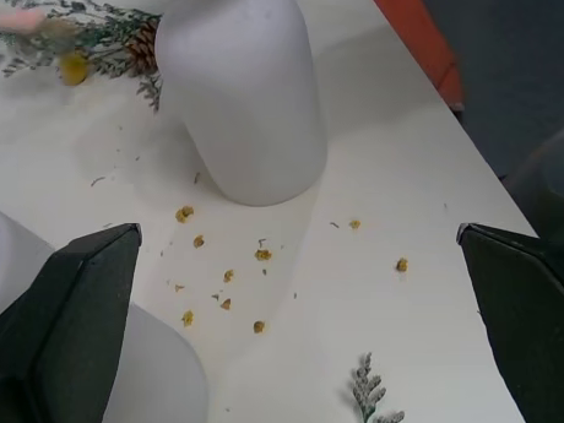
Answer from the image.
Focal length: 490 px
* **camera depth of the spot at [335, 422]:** 218 mm
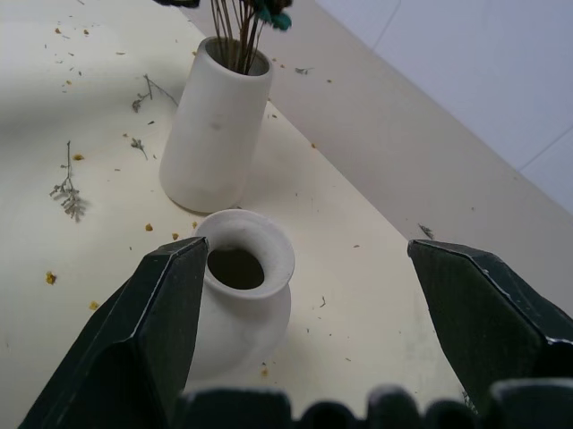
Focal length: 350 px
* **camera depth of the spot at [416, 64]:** 713 mm
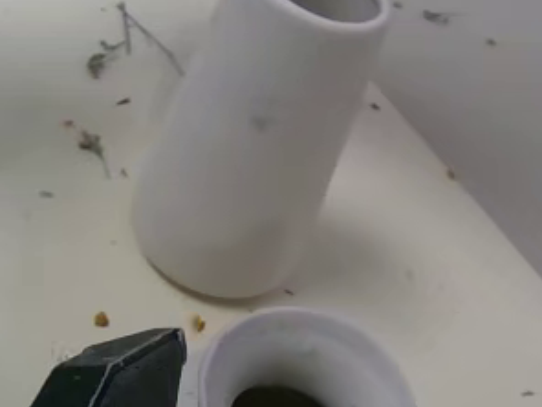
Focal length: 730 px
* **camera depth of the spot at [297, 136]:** 270 mm
